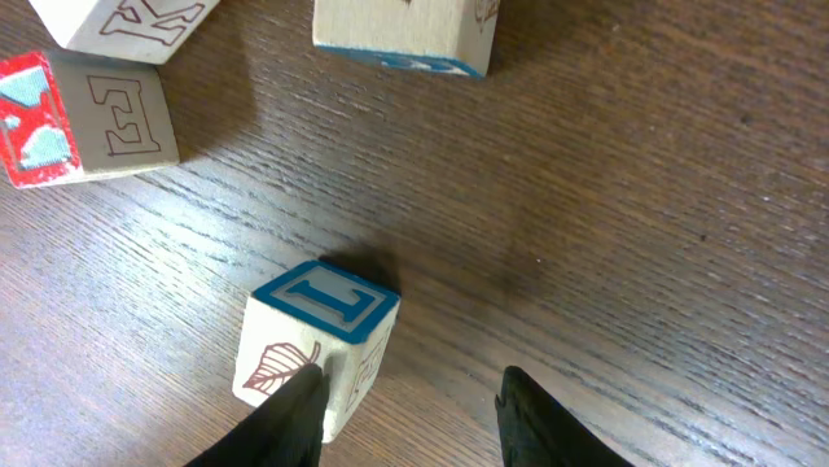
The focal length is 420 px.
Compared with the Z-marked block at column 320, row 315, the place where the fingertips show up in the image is lower.
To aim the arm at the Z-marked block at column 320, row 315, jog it 2.1cm to the left and 1.2cm up.
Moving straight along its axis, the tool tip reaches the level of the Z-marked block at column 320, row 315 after 1.0cm.
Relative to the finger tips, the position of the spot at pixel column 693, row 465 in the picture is lower.
